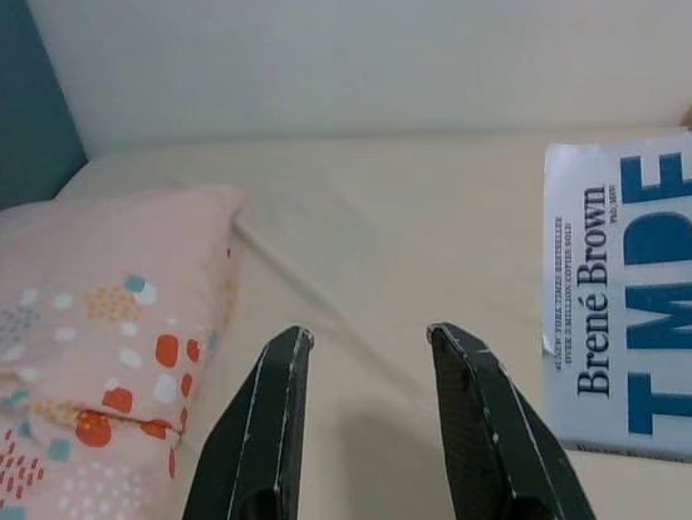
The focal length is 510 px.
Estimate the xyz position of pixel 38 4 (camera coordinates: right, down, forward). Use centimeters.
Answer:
(-54.3, -45.2, 89.4)

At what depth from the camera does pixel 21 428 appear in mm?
406

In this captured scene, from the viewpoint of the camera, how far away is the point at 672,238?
198 mm

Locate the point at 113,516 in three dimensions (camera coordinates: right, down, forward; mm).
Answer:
(-178, 196, 390)

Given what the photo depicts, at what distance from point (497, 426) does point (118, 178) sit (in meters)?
0.996

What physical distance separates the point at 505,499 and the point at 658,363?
168 mm

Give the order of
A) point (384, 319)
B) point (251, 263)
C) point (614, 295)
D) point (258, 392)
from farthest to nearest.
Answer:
point (251, 263)
point (384, 319)
point (614, 295)
point (258, 392)

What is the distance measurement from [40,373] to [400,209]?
1.873 ft

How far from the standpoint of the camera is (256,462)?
0.071 metres

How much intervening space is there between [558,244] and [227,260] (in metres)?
0.556

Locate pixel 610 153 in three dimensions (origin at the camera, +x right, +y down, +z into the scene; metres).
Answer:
(0.114, -0.046, 0.224)

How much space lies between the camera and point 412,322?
655mm

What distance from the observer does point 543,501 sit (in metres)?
0.067

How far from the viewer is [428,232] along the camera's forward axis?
31.67 inches

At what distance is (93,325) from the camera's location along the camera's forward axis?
19.63 inches

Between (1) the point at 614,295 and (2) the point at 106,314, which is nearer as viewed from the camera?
(1) the point at 614,295

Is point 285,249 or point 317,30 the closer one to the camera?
point 285,249

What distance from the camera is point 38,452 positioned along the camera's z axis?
0.398 m

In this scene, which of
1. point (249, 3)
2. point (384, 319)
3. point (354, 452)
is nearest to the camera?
point (354, 452)

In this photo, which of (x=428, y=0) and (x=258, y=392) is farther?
(x=428, y=0)

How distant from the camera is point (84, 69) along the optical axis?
0.967 metres

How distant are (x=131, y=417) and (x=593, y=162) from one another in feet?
1.367

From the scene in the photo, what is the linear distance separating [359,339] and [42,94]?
0.737 meters
